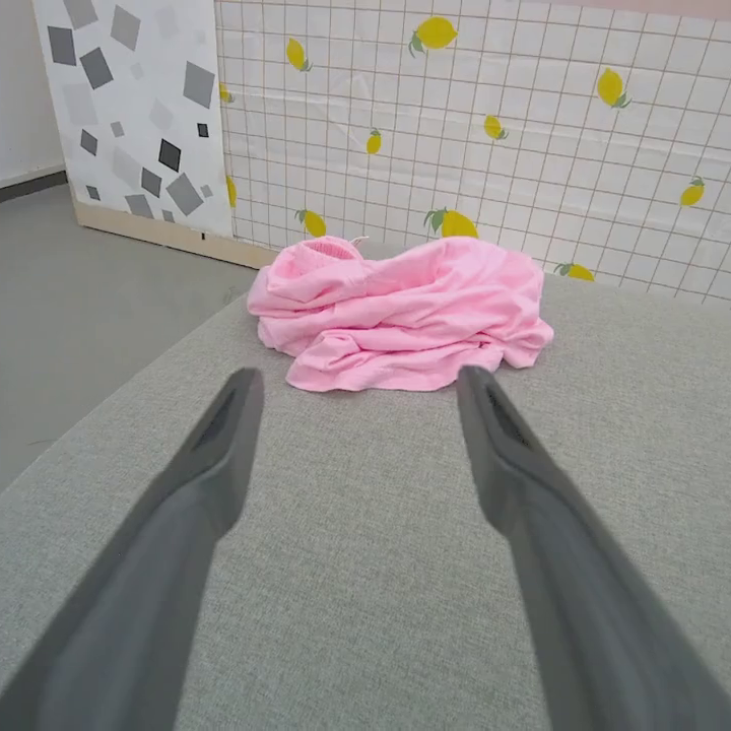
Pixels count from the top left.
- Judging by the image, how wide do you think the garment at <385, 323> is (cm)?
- I'd say 8.9 centimeters.
